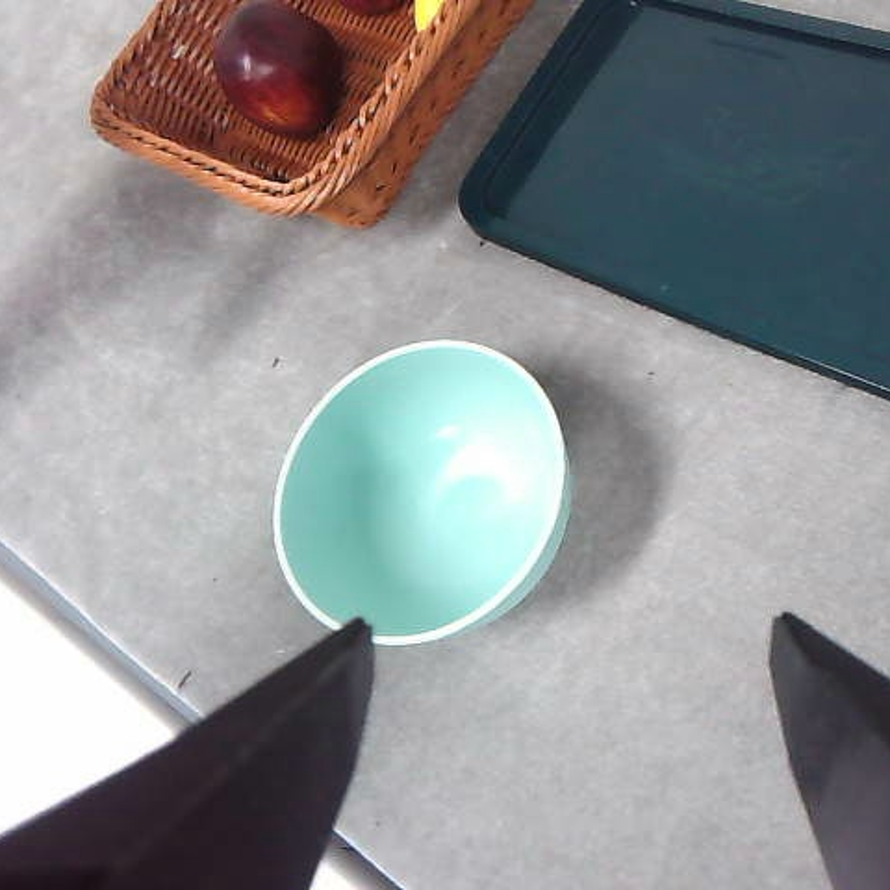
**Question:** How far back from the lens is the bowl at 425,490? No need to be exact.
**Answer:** About 37 cm

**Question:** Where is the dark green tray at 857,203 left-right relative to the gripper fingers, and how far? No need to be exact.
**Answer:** 12 cm to the right

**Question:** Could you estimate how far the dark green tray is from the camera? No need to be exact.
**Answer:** About 36 cm

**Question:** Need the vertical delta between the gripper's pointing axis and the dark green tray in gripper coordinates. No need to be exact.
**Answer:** 4 cm up

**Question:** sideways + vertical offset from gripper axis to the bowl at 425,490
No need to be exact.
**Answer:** 6 cm to the left, 8 cm down

